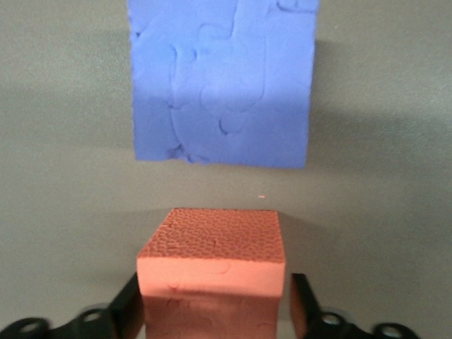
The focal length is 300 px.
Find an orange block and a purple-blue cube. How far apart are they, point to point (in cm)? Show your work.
Orange block: pixel (212, 260), depth ≈ 12.0 cm
Purple-blue cube: pixel (221, 73), depth ≈ 10.1 cm
Difference in the image plane ≈ 6.8 cm
Depth difference = 12.0 − 10.1 = 1.9 cm
Distance = √(difference in the image plane² + depth difference²) = √(6.8² + 1.9²) = 7.1 cm
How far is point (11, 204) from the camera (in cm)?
17.9
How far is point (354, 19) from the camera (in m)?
0.148
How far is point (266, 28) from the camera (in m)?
0.097
